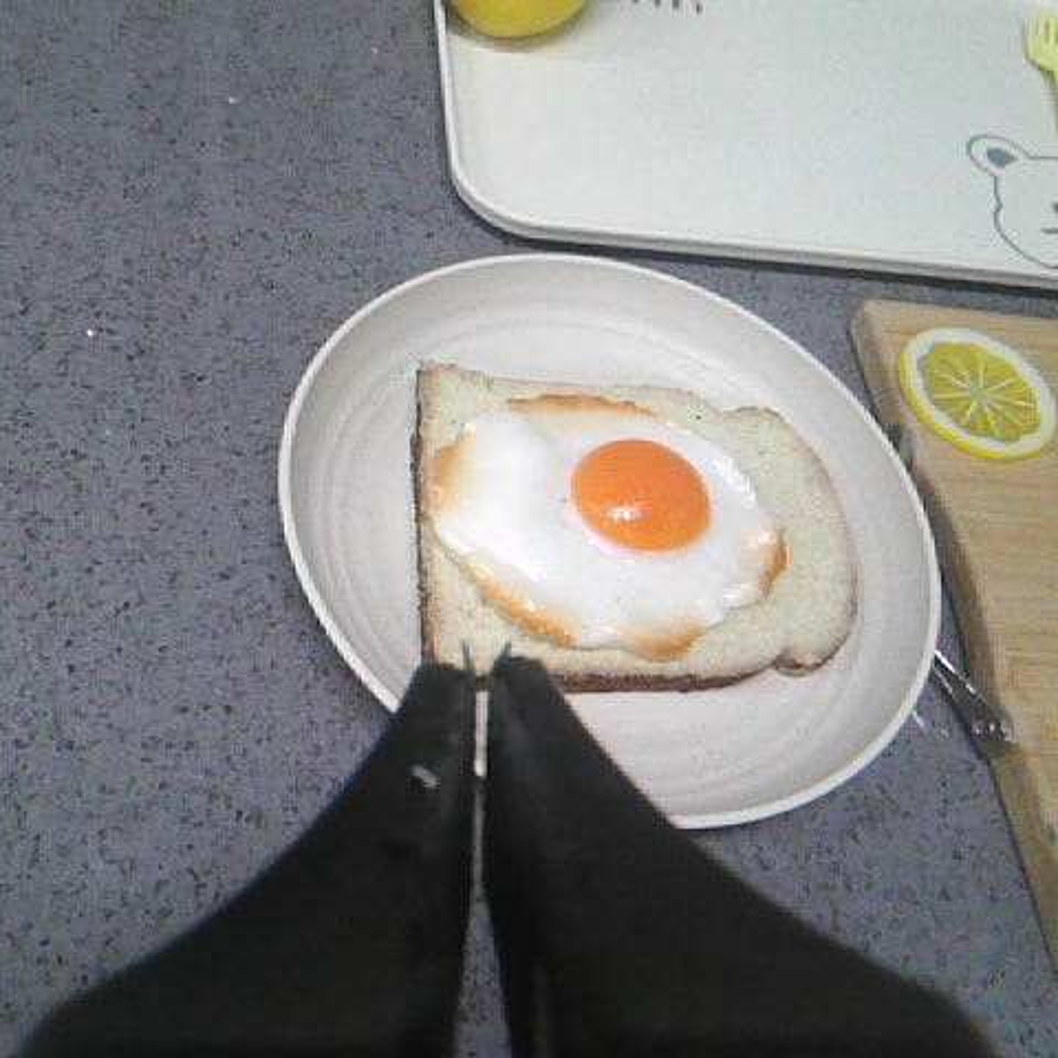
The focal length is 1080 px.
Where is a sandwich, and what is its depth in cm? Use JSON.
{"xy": [620, 519], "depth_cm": 31.2}
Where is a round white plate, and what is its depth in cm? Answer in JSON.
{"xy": [355, 441], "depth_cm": 33.4}
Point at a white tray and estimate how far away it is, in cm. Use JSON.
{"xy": [763, 133], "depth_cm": 49.2}
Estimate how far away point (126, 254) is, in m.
0.367
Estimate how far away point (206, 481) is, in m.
0.322
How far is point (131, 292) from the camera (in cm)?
35.8
